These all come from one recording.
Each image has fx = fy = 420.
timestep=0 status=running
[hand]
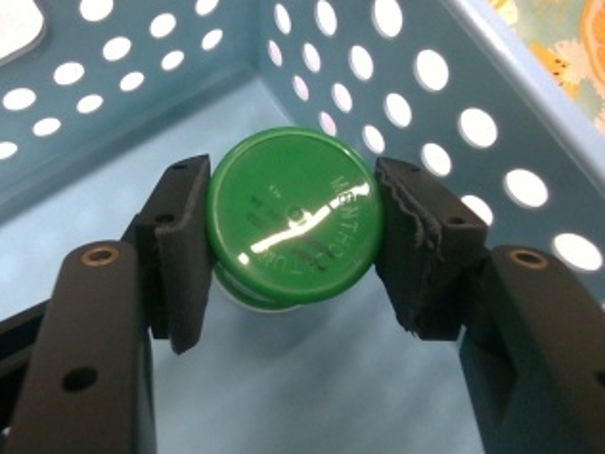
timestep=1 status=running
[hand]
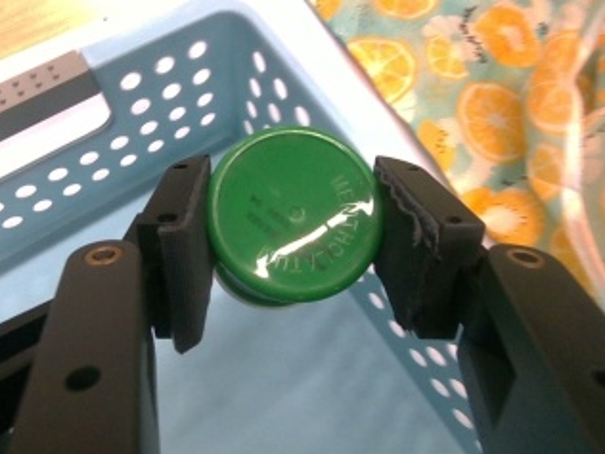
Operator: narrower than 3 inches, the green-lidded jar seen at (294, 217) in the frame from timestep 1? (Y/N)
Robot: Y
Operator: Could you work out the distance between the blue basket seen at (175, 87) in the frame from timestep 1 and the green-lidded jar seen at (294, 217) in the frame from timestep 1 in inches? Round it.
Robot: A straight line from the blue basket seen at (175, 87) in the frame from timestep 1 to the green-lidded jar seen at (294, 217) in the frame from timestep 1 would be 5 inches long.
